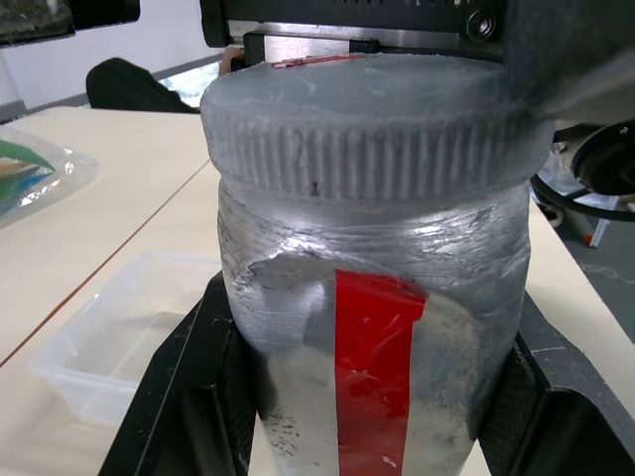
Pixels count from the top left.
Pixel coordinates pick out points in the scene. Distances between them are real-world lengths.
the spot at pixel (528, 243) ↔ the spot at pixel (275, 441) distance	2.4 inches.
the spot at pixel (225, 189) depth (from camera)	2.4 inches.
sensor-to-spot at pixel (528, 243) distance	2.4 inches.
